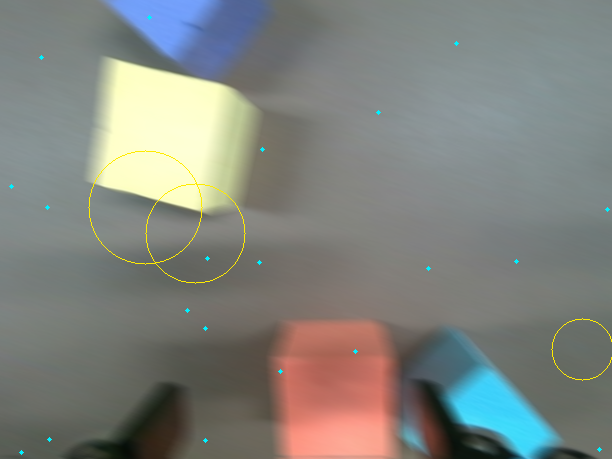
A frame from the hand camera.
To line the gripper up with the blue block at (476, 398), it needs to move 0.090 meters right.
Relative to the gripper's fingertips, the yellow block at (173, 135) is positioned 0.064 meters left, 0.110 meters up and 0.041 meters forward.
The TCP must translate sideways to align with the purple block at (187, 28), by 0.055 meters left.
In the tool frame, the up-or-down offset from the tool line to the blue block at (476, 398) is 0.026 meters down.
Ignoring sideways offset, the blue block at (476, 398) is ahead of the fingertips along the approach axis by 0.037 meters.
